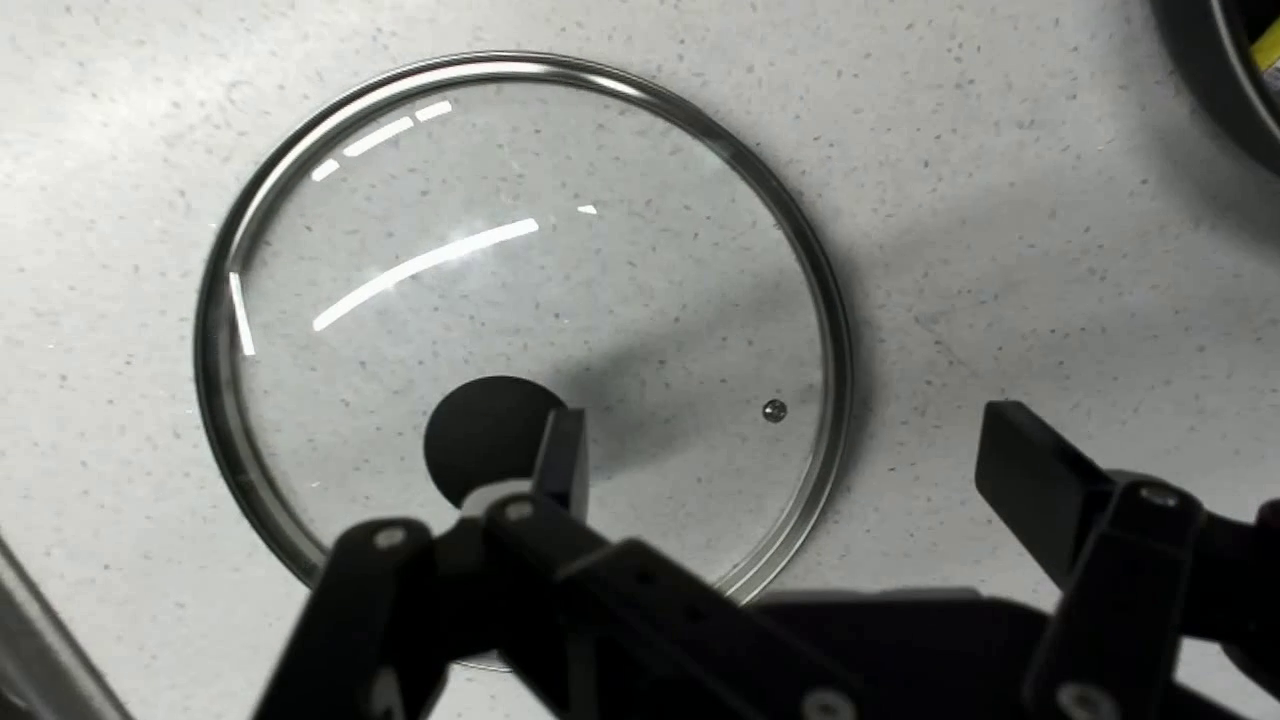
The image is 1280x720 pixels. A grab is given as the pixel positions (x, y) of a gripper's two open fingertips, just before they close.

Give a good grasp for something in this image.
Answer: [[197, 439], [258, 432]]

